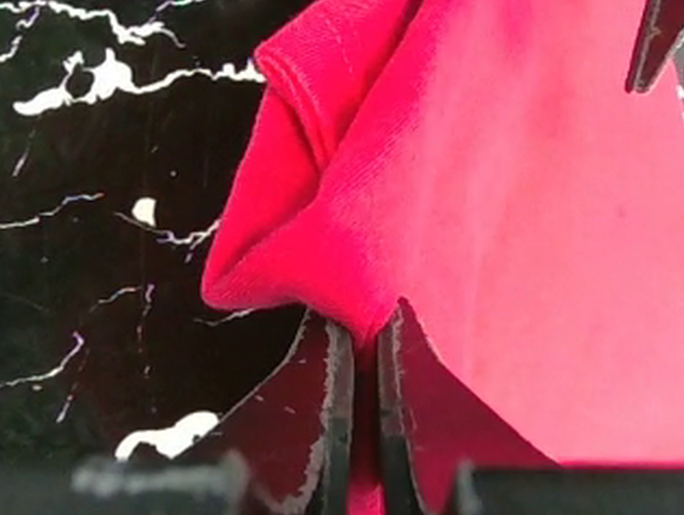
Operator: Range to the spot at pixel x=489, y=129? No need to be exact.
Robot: 220 mm
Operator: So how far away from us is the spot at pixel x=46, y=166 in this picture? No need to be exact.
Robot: 183 mm
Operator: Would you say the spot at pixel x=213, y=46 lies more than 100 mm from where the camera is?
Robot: yes
